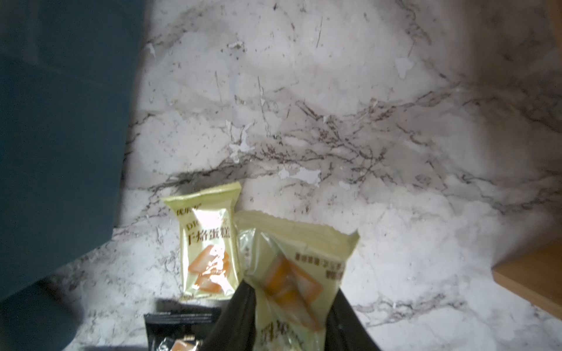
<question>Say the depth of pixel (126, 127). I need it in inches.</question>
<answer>5.3 in</answer>
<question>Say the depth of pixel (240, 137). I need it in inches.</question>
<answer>5.8 in</answer>
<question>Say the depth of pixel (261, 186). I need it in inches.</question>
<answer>6.0 in</answer>
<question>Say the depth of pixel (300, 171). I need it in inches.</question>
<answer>6.0 in</answer>
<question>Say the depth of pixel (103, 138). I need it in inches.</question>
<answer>4.6 in</answer>
